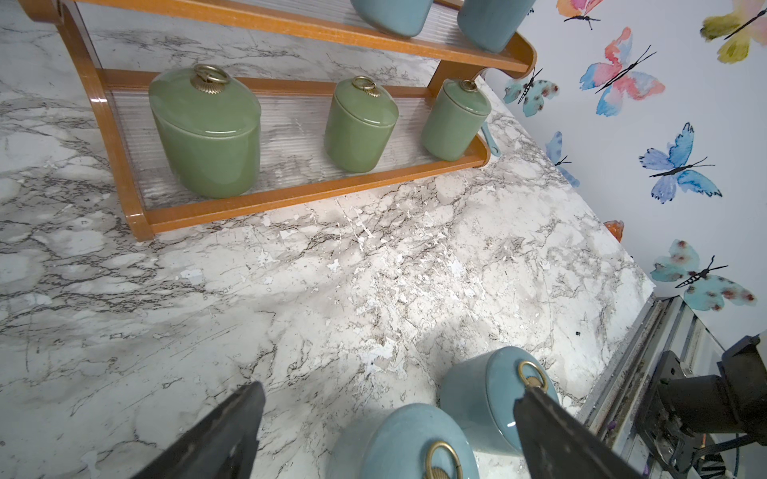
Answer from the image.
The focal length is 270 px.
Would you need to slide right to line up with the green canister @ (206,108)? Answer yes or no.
No
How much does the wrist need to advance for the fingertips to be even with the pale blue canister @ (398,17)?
Around 22.6 cm forward.
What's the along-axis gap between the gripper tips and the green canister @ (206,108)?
Around 15.4 cm to go.
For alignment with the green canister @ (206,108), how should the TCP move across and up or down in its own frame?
It's 13.2 cm left and 8.2 cm up in the gripper's frame.
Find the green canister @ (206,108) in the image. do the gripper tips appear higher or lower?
The gripper tips are lower in the image.
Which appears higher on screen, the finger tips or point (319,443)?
The finger tips are higher in the image.
